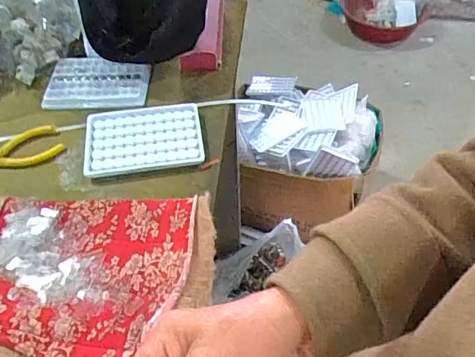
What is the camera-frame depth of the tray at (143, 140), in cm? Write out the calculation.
Edge pixels: (84, 149), (202, 133)
True size across the view ≈ 13.6 cm
Apparent size = √((202 - 84)² + (149 - 133)²) = 119 px
Focal length ≈ 450 px
Distance from the camera = focal length · true size / apparent size = 450 · 13.6 / 119 = 51.4 cm
